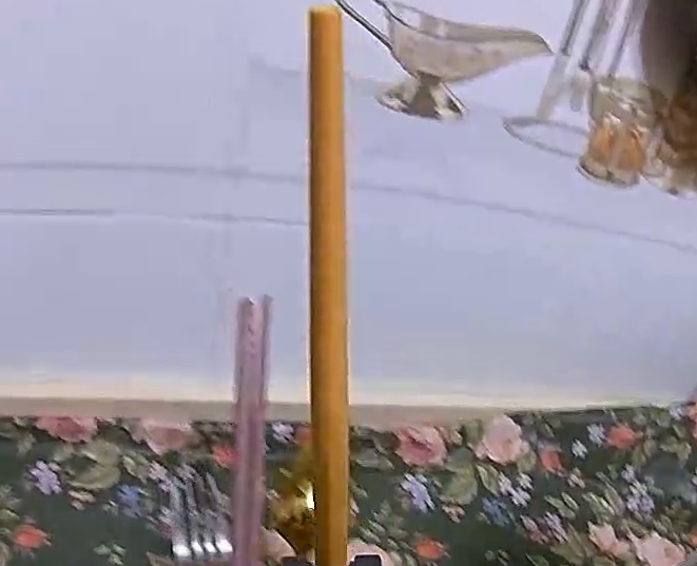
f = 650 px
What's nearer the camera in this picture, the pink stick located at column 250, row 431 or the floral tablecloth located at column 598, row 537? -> The pink stick.
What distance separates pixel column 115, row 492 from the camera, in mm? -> ~393 millimeters.
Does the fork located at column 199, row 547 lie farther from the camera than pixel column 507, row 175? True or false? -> False.
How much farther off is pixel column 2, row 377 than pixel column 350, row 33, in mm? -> ~61 millimeters.
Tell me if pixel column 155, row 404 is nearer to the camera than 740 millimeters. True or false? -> True.
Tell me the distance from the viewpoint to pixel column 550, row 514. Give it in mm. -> ~463 millimeters.
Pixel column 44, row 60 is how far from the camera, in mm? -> ~307 millimeters.
